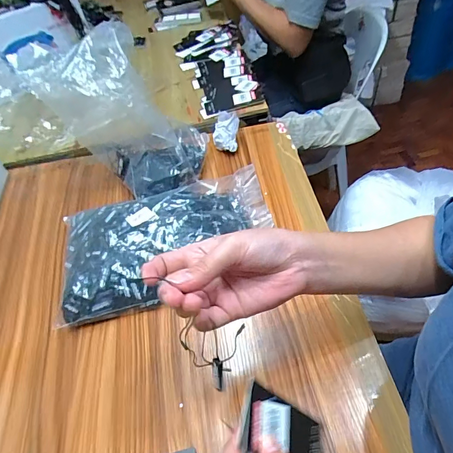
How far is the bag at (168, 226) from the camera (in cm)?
46.7
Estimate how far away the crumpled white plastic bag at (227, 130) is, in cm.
60.3
